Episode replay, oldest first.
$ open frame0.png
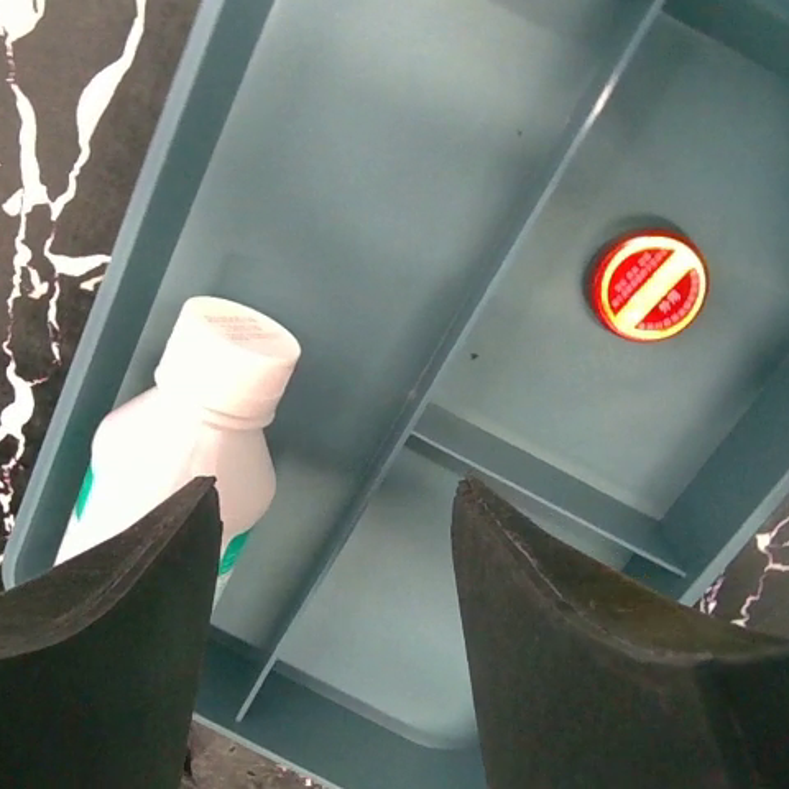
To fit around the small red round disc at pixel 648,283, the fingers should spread 2.5 cm.
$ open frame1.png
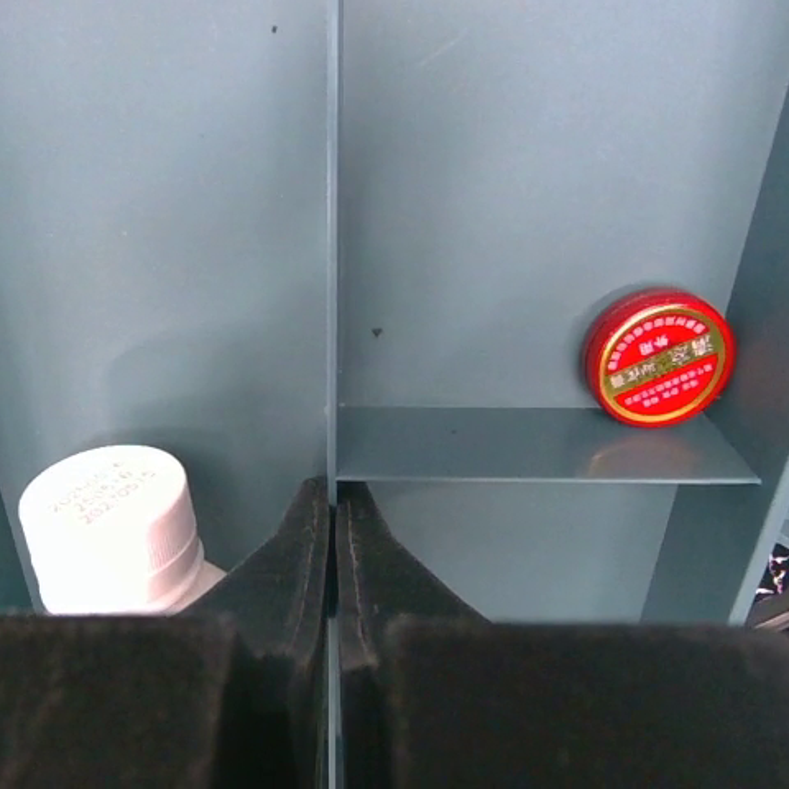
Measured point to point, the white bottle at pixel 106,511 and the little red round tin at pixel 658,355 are 10.0 cm apart.
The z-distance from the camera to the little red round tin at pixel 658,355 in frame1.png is 12.8 cm.
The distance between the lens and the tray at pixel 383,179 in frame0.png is 17.2 cm.
